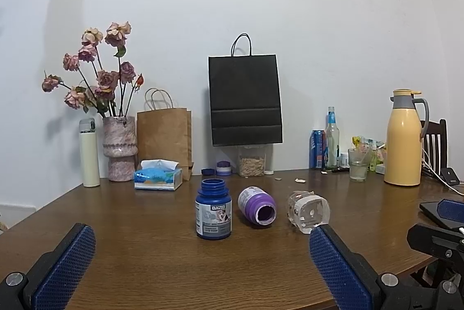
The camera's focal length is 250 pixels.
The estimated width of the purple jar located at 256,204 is 6.0 cm.
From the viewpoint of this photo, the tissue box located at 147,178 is 76.6 cm away.
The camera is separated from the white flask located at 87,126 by 79.6 cm.
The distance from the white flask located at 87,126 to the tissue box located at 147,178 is 27.6 cm.
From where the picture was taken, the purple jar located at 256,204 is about 45.5 cm away.
